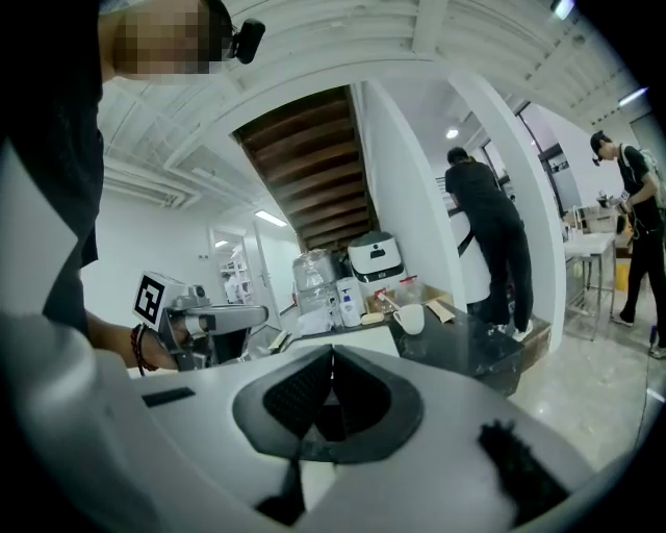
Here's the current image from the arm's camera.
The surface at (302, 328): less than 2 metres from camera? (Y/N)
Y
How far is the surface at (453, 217) from where the picture was taken?
1.08 metres
Given the surface at (321, 188) and the surface at (207, 157), return the one closer to the camera.
the surface at (207, 157)
Which is closer to the camera if you compare the surface at (302, 194) and the surface at (379, 284)?
the surface at (379, 284)
Give me the range from the camera to the surface at (211, 273).
2.07 metres
What's the 3D distance the surface at (453, 217) to the surface at (211, 273)?
3.09 metres
Compute the norm of the vector from the surface at (302, 194) to the surface at (379, 284).
1.56 metres
